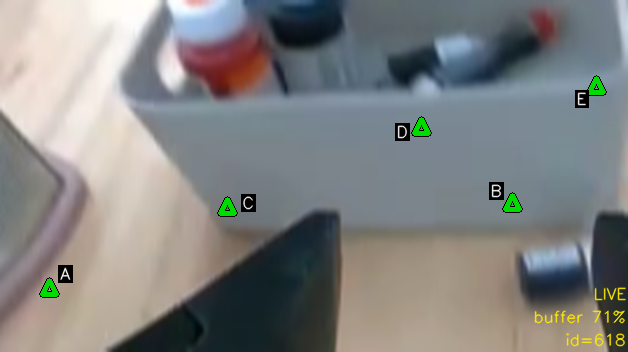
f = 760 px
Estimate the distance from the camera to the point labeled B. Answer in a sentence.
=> The z-distance from the camera to the point labeled B is 281 mm.
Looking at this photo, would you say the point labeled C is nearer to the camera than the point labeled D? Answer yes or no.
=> No
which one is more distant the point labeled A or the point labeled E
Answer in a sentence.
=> Between the point labeled A and the point labeled E, the object deeper in the scene is the point labeled A.
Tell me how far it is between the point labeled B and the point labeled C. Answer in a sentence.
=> The straight-line distance between the point labeled B and the point labeled C is 116 mm.
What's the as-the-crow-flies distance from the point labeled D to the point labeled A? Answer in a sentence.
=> The 3D distance between the point labeled D and the point labeled A comes to 183 mm.
